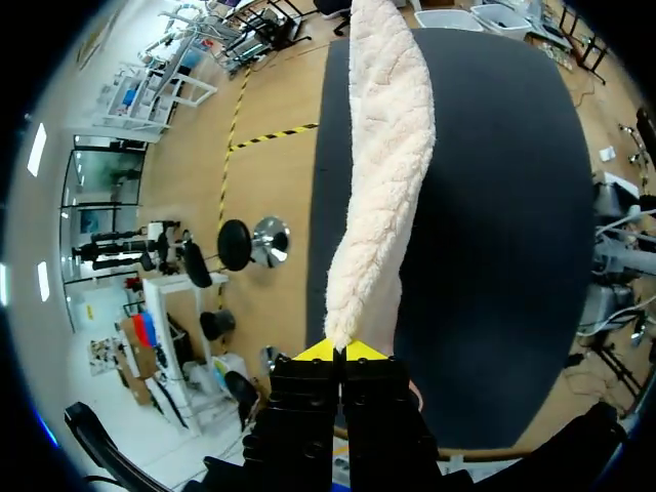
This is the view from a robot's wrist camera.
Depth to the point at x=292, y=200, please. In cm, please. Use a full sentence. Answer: Along the camera's viewing axis, the point at x=292, y=200 is 133.4 centimeters out.
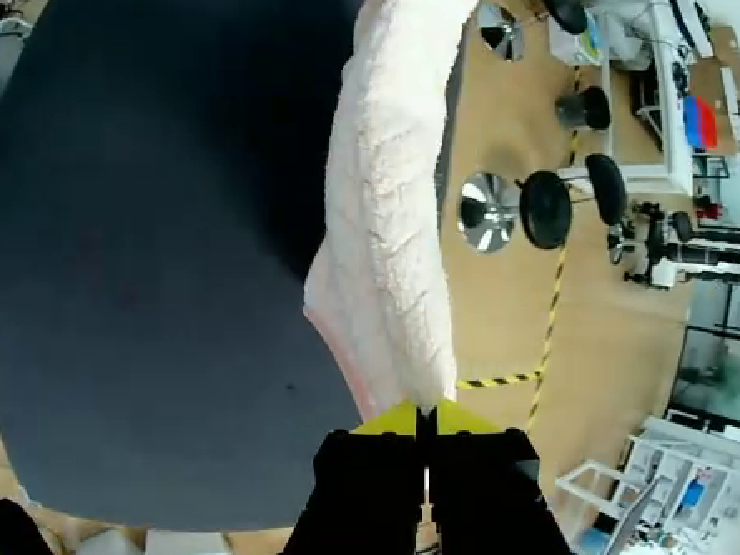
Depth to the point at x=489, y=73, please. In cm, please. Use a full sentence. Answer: Along the camera's viewing axis, the point at x=489, y=73 is 133.7 centimeters out.
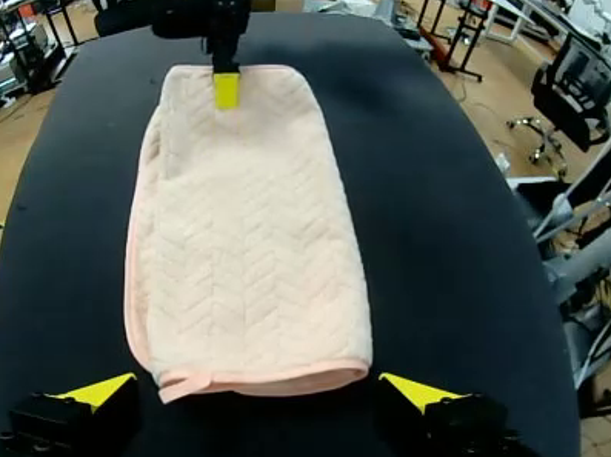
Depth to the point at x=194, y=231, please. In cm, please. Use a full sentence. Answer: Along the camera's viewing axis, the point at x=194, y=231 is 26.5 centimeters out.
